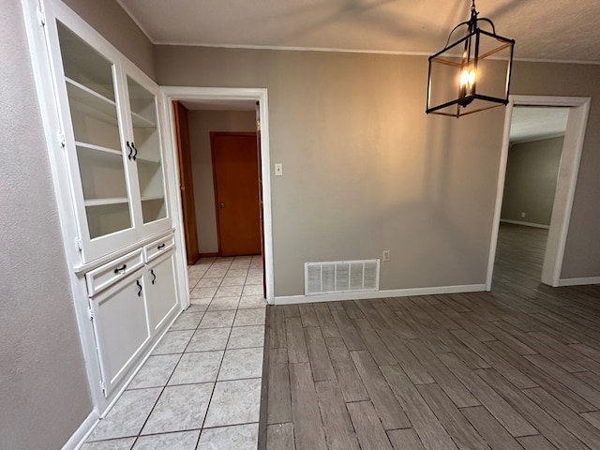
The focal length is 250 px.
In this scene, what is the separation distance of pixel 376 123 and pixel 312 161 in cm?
73

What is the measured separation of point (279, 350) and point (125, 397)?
3.28 feet

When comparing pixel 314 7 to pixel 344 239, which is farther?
pixel 344 239

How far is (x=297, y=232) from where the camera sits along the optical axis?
8.34ft

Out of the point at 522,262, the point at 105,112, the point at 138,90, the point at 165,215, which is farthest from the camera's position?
the point at 522,262

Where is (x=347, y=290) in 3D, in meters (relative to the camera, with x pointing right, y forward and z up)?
(0.51, 2.70, -0.71)

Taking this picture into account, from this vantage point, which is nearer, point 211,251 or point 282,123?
point 282,123

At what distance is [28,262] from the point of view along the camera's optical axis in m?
1.01

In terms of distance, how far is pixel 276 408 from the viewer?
4.69ft

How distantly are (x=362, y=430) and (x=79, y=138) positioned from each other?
2.18m

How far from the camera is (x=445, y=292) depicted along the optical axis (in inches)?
112

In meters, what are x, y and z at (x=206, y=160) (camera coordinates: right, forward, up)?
(-1.56, 4.16, 1.07)

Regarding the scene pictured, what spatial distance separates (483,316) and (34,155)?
11.0 ft

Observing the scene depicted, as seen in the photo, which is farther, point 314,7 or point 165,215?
point 165,215

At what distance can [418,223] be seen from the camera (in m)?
2.66

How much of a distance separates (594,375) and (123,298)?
122 inches

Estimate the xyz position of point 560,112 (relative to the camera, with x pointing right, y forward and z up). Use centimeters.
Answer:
(438, 418, 190)

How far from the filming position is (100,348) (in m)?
1.36

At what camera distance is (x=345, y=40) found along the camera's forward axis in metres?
2.15

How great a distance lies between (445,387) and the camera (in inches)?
61.1

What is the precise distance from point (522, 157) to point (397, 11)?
7992mm

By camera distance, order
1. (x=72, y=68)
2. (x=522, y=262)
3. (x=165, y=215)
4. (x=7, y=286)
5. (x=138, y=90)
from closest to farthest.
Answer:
1. (x=7, y=286)
2. (x=72, y=68)
3. (x=138, y=90)
4. (x=165, y=215)
5. (x=522, y=262)

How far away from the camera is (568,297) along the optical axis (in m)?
2.69
